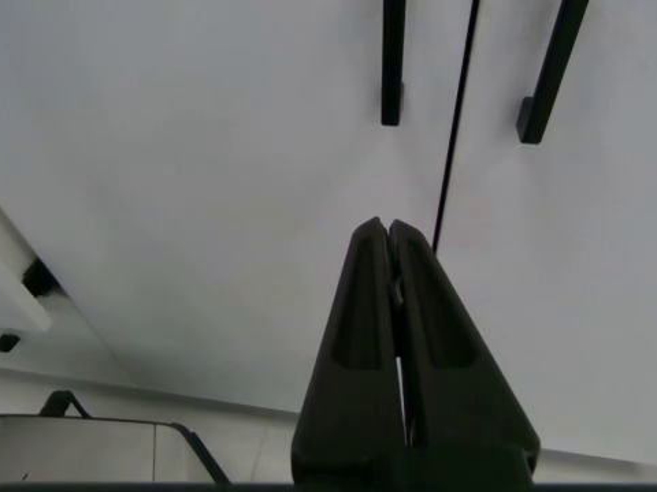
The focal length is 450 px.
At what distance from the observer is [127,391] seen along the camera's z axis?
0.75 metres

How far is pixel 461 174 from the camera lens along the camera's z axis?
258mm

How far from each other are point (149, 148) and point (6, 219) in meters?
0.20

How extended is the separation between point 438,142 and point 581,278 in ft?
0.50

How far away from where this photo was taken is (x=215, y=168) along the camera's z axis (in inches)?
11.66

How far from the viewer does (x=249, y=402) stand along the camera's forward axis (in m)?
0.62

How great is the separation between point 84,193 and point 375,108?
238 millimetres

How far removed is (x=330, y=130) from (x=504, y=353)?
26.7cm

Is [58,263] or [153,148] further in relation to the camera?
[58,263]

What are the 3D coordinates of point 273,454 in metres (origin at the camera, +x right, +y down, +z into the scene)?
(-0.082, 0.317, 0.675)

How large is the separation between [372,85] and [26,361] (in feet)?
2.25

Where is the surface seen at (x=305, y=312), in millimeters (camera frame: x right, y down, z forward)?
(-19, 61, 407)

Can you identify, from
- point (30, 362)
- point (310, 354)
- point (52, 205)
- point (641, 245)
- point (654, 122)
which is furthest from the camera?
point (30, 362)

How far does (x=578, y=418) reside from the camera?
1.500 ft

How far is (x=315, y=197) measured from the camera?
297 millimetres

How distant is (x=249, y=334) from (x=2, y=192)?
0.24 meters

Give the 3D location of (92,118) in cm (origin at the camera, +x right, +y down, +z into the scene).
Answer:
(-14.7, -8.0, 28.5)

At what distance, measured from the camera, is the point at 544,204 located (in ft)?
0.86

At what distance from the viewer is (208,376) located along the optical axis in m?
0.57

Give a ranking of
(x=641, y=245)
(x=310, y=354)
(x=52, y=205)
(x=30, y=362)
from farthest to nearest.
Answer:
1. (x=30, y=362)
2. (x=310, y=354)
3. (x=52, y=205)
4. (x=641, y=245)

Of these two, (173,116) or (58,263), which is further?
(58,263)

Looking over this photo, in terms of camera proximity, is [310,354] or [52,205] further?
[310,354]

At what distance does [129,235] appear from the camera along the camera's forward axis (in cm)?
37.4
